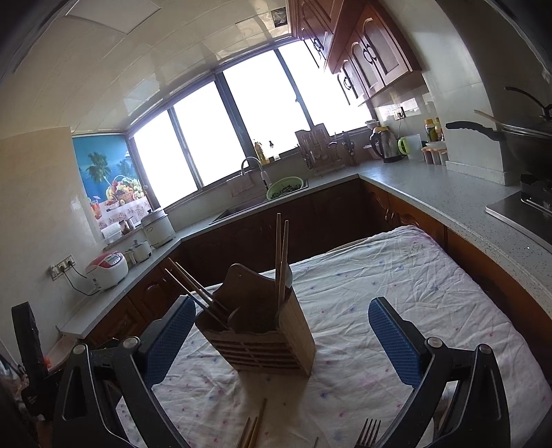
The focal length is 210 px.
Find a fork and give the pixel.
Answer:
[367, 432]

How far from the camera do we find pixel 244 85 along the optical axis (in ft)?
5.763

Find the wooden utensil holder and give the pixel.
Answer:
(262, 331)

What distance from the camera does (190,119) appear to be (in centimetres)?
192.8

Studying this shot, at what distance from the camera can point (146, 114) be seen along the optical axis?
72.57 inches

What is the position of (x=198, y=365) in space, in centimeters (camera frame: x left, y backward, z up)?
(17.2, -36.2, -26.9)

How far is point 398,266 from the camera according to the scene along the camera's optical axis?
0.418 meters

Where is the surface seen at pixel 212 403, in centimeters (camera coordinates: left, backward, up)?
(11.6, -26.4, -28.2)

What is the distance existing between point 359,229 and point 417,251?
0.994 m

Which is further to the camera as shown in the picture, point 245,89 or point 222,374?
point 245,89

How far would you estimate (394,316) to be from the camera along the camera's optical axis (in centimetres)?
8.4

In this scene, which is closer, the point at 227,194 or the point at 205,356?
the point at 205,356

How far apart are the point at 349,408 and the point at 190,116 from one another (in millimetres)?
2543

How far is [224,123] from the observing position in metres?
1.926

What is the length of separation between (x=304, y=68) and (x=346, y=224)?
5.352 ft

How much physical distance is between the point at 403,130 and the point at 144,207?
2.721 metres

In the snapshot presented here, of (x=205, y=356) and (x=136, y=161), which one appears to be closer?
(x=205, y=356)

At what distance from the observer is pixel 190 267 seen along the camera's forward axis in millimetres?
1608

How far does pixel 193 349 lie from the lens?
415mm
